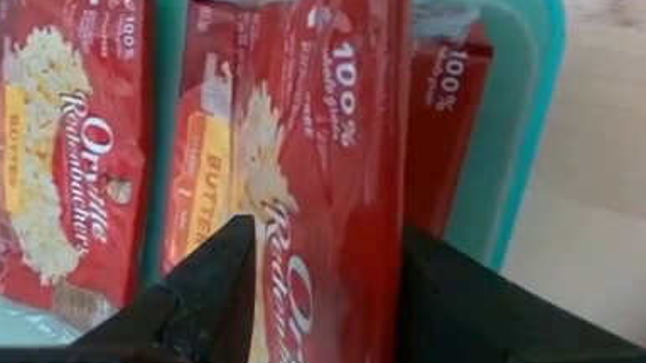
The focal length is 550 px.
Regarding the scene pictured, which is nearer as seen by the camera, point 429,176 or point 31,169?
point 429,176

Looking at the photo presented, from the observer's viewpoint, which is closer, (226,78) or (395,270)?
(395,270)

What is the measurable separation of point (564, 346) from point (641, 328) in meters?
0.113

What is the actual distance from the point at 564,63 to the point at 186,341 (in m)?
0.130

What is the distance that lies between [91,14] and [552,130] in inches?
6.45

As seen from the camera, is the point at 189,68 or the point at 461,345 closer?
the point at 461,345

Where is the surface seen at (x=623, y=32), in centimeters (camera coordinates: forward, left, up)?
(14.4, -7.5, 3.8)

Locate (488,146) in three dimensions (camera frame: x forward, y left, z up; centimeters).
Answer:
(16.1, -4.6, 1.0)

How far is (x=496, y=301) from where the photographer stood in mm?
73

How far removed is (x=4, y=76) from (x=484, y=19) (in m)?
0.207

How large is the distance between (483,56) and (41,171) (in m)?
0.194

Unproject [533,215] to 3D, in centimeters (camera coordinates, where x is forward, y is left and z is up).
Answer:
(16.2, -5.8, -0.9)

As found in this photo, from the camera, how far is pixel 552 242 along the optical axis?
6.36 inches

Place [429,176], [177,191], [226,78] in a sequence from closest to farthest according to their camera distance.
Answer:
[429,176]
[226,78]
[177,191]

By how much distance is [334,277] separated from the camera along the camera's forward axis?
9.5 centimetres

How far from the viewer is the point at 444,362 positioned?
7.7 centimetres

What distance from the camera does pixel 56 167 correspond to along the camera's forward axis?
230 mm

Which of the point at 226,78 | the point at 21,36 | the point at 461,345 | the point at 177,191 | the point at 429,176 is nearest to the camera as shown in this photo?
the point at 461,345

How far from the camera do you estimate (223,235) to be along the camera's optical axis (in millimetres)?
92

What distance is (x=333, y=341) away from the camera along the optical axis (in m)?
0.098

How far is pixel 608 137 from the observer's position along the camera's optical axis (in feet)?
0.493

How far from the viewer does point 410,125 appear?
0.143 meters

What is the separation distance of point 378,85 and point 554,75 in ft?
0.279
